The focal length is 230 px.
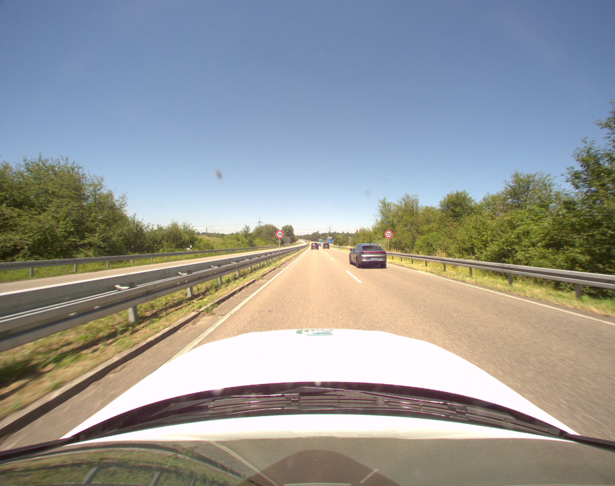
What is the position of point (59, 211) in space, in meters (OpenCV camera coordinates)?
(-18.96, -2.24, 17.30)

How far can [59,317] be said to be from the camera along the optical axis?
9.40 ft

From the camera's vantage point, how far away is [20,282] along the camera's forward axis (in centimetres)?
983

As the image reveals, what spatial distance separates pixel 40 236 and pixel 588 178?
29746 millimetres

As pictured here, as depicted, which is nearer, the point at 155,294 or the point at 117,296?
the point at 117,296

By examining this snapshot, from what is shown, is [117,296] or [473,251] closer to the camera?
[117,296]

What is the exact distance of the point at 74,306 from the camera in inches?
116

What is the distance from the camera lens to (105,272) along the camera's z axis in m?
13.3

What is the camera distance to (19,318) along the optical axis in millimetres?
2427

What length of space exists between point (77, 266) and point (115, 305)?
46.0 feet

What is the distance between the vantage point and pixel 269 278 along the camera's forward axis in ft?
34.2

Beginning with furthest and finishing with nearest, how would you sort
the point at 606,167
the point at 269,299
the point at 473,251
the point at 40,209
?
the point at 40,209 → the point at 473,251 → the point at 606,167 → the point at 269,299

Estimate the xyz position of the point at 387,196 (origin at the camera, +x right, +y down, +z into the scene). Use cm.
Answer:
(1339, -791, 4049)

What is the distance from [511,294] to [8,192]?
28278mm

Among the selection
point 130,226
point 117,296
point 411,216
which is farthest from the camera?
point 411,216

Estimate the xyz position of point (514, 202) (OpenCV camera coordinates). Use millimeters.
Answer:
(12520, -2392, 14191)

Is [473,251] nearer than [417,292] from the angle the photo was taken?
No

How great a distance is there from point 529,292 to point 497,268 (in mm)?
2030

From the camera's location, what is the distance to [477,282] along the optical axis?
27.6 feet

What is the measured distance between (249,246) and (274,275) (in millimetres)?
44028

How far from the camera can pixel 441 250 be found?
678 inches

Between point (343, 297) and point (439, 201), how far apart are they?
56.9 feet

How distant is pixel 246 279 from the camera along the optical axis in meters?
8.92
